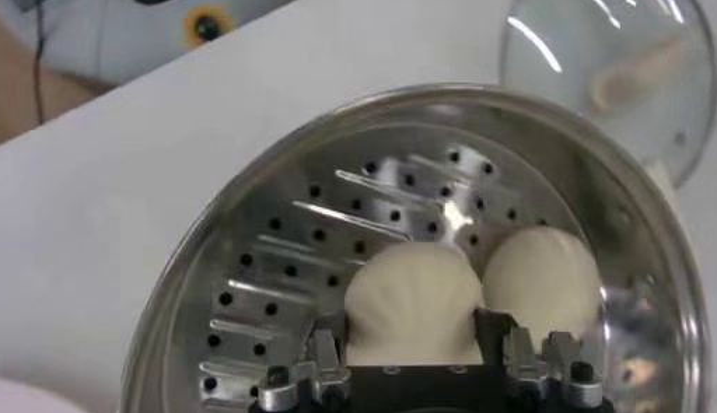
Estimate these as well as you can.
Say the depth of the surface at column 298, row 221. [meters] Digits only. 0.259
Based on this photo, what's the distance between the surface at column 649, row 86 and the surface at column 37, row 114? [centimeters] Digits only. 113.3
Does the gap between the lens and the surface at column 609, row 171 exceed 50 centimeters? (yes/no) no
